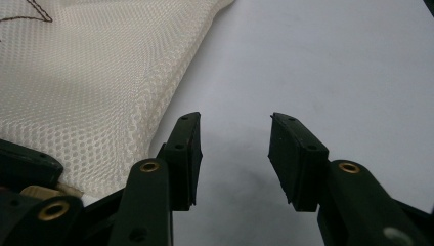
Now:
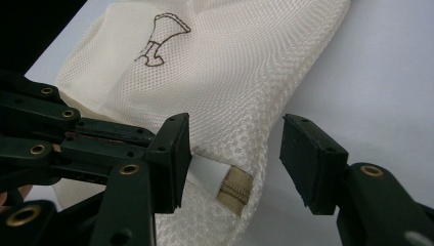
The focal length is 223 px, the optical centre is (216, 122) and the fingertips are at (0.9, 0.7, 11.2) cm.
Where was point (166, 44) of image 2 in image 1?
[10, 23]
